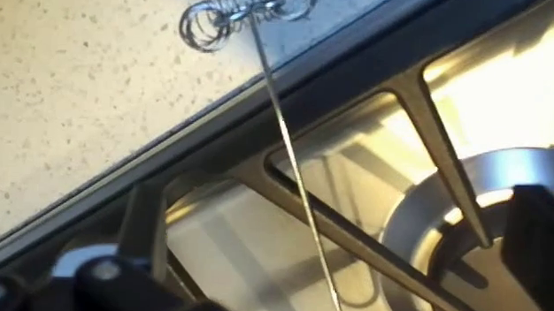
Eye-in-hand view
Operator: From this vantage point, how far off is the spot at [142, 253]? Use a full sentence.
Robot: The depth of the spot at [142, 253] is 0.125 meters.
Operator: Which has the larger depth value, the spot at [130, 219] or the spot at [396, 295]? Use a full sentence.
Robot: Of the spot at [130, 219] and the spot at [396, 295], the one sitting further away is the spot at [396, 295].
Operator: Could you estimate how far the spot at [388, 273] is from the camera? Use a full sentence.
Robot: From the viewpoint of this photo, the spot at [388, 273] is 0.269 meters away.
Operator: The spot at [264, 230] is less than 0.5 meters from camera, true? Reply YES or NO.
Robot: YES.
